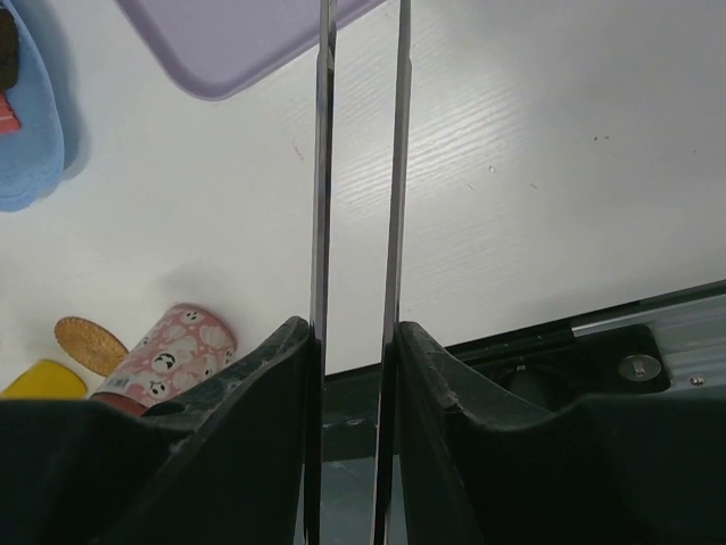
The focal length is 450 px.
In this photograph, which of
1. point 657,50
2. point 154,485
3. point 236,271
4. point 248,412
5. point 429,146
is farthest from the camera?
point 236,271

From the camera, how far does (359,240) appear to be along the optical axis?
14.01 inches

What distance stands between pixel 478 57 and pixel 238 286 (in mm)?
286

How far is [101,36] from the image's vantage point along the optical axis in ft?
1.006

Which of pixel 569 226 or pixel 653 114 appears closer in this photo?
pixel 653 114

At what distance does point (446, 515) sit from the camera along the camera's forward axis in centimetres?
6.9

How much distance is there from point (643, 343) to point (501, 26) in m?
0.256

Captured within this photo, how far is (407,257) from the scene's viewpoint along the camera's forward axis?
353 millimetres

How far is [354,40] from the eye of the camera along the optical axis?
266 mm

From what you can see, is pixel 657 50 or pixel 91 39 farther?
pixel 91 39

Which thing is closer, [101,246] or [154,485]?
[154,485]

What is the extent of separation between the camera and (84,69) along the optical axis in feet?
1.069

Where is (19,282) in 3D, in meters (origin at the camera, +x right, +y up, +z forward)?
(-0.407, -0.012, 0.522)

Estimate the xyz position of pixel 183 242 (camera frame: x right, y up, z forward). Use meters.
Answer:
(-0.165, 0.027, 0.409)

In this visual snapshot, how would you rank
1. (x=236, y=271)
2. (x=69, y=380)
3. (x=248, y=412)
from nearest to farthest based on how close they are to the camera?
(x=248, y=412)
(x=236, y=271)
(x=69, y=380)

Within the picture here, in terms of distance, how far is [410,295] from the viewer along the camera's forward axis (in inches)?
14.82

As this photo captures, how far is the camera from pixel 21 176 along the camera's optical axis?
0.397 m

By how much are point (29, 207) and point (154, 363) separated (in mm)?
209

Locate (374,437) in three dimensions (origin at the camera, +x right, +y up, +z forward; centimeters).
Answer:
(1.4, -19.0, 51.4)

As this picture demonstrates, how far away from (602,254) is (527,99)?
0.402ft

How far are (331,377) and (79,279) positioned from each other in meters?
0.299

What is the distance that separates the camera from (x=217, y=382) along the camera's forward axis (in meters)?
0.087

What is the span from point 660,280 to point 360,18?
0.867 ft
